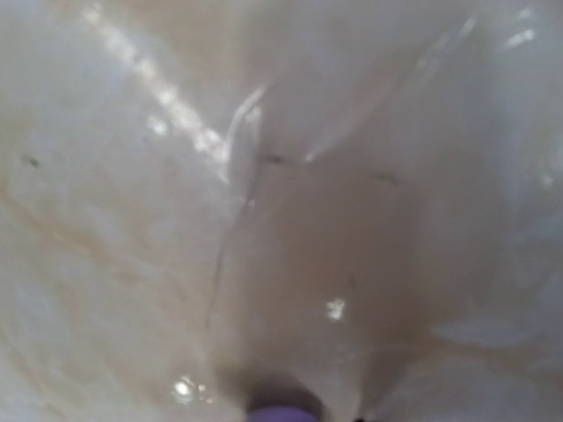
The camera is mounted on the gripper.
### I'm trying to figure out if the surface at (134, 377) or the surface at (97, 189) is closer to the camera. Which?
the surface at (97, 189)

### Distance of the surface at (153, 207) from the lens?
83mm

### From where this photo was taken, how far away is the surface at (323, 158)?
72mm

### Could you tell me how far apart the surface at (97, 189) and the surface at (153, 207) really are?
12mm

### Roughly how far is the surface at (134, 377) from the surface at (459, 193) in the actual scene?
88mm

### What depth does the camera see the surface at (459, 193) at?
69mm

